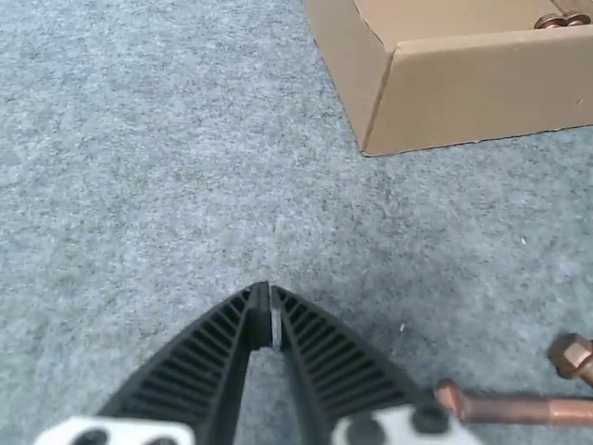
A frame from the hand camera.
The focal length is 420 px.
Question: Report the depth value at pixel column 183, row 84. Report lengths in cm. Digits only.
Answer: 24.5

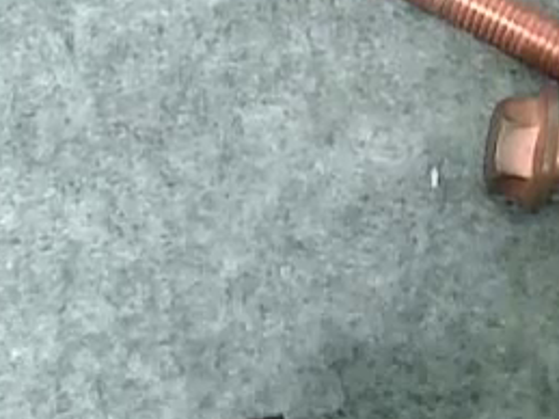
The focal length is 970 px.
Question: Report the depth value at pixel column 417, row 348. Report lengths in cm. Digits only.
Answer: 16.1

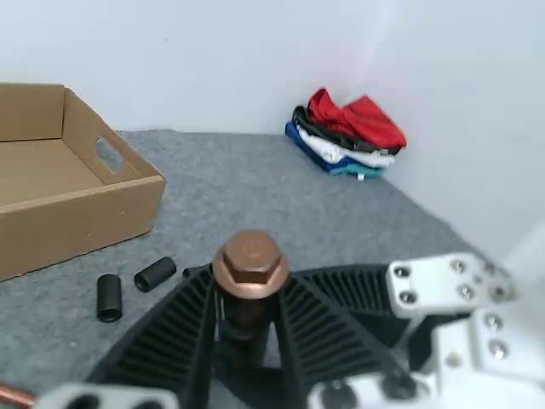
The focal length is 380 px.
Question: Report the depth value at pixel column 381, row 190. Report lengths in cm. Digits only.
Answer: 70.2

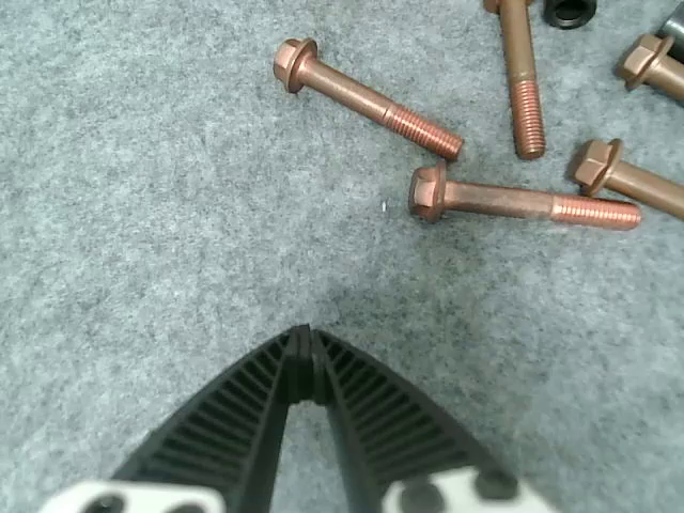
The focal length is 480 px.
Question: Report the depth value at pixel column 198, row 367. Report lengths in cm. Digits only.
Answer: 15.9

